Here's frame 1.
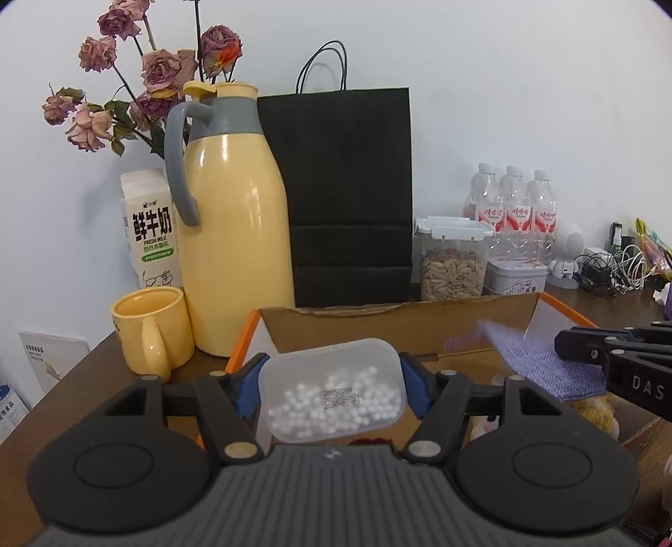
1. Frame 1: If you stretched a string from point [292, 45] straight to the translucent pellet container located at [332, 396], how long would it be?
Looks like 58.4 cm.
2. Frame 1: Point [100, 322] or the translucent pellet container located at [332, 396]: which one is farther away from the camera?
point [100, 322]
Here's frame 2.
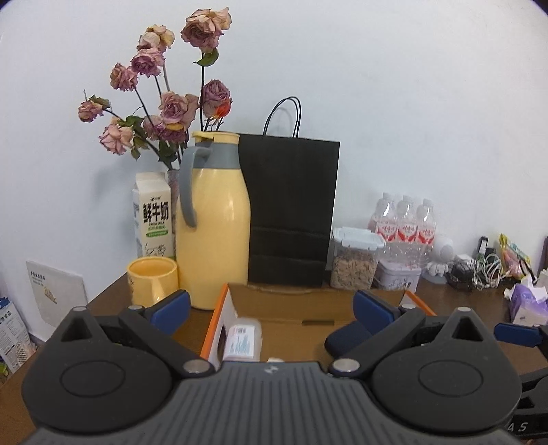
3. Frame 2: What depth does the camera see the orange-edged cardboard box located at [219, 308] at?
Somewhere near 33.0 cm.
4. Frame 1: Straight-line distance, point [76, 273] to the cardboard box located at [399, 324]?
roughly 78.6 cm
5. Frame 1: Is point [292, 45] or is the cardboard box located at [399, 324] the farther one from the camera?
That would be point [292, 45].
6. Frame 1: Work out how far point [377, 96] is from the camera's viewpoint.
Looks like 38.5 cm.
